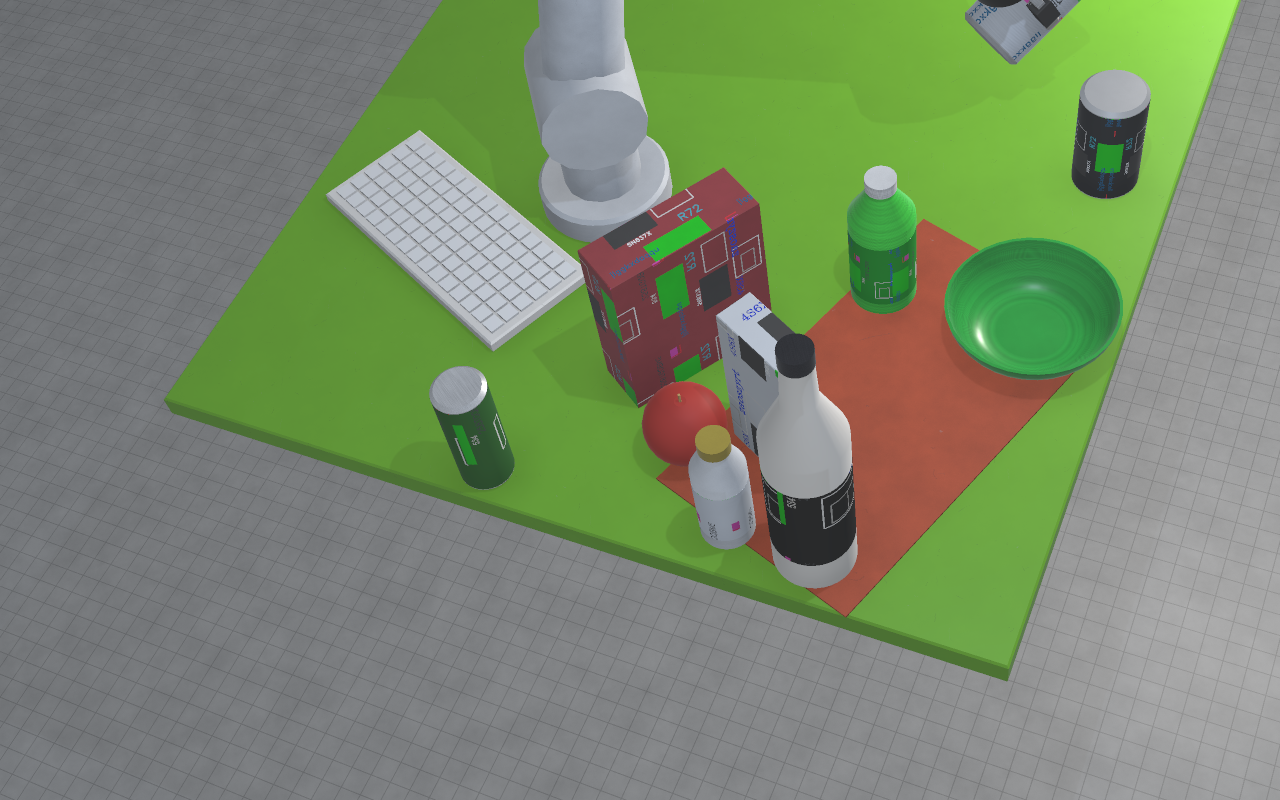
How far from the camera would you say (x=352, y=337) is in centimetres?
171.2

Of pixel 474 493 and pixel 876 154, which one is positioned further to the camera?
pixel 876 154

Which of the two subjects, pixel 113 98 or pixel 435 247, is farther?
pixel 113 98

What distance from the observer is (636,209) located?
1.715 meters

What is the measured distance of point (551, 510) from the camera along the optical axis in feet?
5.109

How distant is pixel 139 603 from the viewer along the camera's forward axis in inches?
105.13

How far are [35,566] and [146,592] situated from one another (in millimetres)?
212

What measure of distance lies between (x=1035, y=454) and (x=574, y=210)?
53.5 centimetres

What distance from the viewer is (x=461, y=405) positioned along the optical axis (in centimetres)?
147.4

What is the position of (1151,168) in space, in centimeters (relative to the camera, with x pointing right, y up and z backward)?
(52.2, 23.6, -169.9)

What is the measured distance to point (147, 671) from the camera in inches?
102.18

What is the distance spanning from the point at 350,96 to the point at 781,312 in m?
1.859

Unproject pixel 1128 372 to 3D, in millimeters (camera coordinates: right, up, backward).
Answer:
(783, 44, -2670)

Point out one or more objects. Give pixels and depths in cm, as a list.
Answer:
- keyboard (458, 239): 174.8 cm
- bowl (1033, 308): 160.9 cm

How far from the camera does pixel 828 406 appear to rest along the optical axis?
130.9 cm

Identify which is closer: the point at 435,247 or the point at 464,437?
the point at 464,437

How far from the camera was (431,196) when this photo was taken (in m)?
1.790

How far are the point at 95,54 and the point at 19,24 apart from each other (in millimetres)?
229
